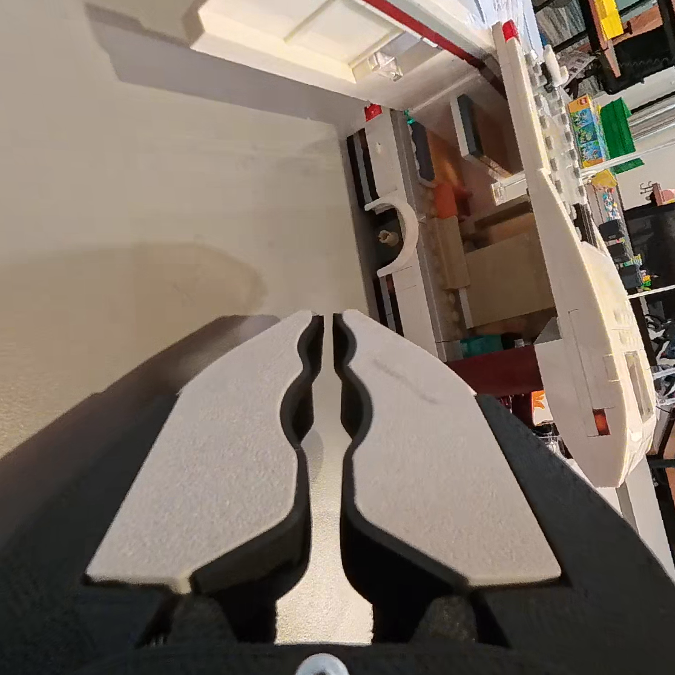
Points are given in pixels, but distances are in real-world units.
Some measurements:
The vector from the point at <269, 312> to the point at <491, 528> has a length of 0.10 meters.
The vector from the point at <563, 341> to the point at <152, 359> has a length of 0.13 meters.
Seen from the camera, the point at <563, 341> lies further off than the point at <152, 359> by about 0.04 meters.
Of the point at <585, 464> and the point at <491, 528>, the lower depth value goes to the point at <491, 528>.
In this image, the point at <269, 312> is behind the point at <175, 576> by roughly 0.09 meters.
The distance separating the point at <175, 576> and the point at <194, 162> is roughly 0.12 meters.
Judging by eye, the point at <194, 162> is 0.15 meters from the camera.
